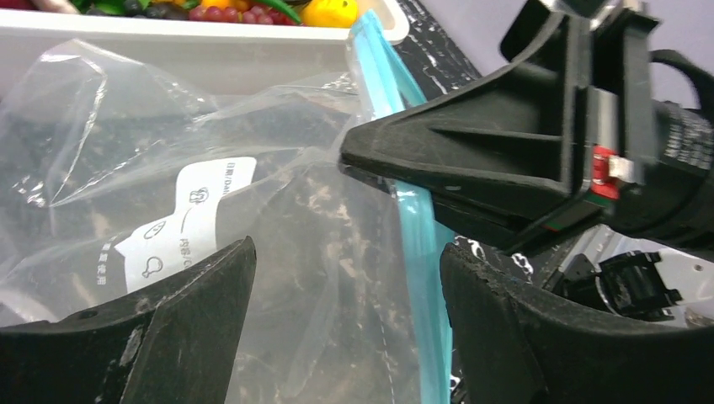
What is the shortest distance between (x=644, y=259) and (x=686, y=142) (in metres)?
0.40

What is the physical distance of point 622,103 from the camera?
13.0 centimetres

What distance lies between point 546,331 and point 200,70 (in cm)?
36.1

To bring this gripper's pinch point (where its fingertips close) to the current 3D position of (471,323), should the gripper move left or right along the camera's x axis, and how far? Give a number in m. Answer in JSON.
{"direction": "right", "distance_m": 0.038}

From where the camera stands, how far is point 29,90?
291mm

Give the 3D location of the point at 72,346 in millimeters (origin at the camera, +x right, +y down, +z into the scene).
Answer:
(-42, 21, 54)

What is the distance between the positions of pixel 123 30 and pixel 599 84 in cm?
30.3

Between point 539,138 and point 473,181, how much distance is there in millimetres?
30

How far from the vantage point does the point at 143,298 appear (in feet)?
0.29

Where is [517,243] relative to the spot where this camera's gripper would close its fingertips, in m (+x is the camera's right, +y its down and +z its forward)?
(0.074, -0.002, 0.007)

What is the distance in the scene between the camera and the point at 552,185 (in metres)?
0.12

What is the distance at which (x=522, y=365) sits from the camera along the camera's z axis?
0.248 ft

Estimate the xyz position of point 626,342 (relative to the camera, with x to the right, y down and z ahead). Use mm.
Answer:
(36, 18, 47)

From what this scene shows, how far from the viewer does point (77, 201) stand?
316mm

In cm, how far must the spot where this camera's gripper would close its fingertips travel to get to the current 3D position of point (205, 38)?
24.6

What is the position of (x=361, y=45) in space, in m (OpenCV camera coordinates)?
(0.005, -0.073, 0.166)

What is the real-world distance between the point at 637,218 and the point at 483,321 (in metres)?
0.10

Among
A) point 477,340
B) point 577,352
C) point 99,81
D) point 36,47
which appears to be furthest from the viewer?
point 99,81

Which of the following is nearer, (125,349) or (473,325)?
(125,349)

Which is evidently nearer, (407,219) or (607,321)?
(607,321)

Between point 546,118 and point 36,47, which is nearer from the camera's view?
point 546,118

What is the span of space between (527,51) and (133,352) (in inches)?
6.78

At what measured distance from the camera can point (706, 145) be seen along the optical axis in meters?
0.14

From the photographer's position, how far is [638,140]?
4.77 inches

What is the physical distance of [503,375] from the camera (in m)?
0.09

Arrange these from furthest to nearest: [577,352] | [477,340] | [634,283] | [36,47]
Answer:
[634,283] → [36,47] → [477,340] → [577,352]

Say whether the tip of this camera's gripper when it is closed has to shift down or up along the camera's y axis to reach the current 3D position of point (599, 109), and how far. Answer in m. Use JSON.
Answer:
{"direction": "up", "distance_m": 0.053}
